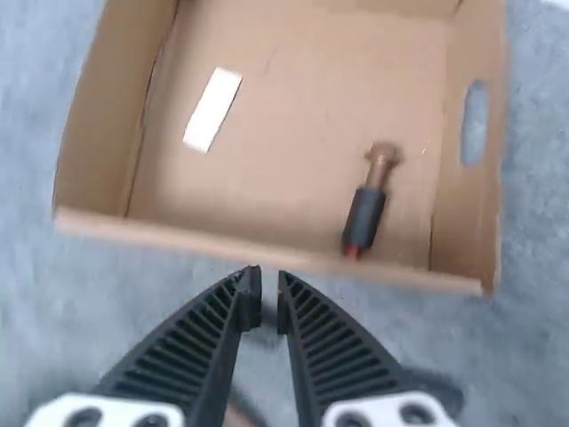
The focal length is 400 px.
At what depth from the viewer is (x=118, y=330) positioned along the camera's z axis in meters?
0.228

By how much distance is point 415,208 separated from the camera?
24.1 centimetres

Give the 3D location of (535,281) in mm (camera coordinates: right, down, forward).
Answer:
(142, 40, 235)

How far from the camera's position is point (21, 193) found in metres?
0.243

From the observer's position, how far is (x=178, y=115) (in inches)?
9.88

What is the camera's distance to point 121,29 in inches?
8.17

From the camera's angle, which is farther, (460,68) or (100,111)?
(460,68)

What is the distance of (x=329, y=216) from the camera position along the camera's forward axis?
0.786 ft

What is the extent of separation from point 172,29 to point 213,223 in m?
0.132

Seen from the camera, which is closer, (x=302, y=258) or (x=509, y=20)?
(x=302, y=258)

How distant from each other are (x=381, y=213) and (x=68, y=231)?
186 millimetres

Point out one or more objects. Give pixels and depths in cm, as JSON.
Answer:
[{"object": "cardboard box", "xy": [222, 233], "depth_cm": 23.7}, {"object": "white label", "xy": [213, 109], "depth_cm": 25.1}]

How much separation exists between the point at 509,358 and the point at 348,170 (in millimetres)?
141

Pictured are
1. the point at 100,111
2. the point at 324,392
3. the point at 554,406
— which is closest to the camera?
the point at 324,392

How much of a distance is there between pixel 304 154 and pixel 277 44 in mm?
77

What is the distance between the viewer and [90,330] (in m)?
0.228

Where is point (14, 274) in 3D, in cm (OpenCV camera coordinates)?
(-16.2, 3.5, 23.3)

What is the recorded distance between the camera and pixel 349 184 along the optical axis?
243mm
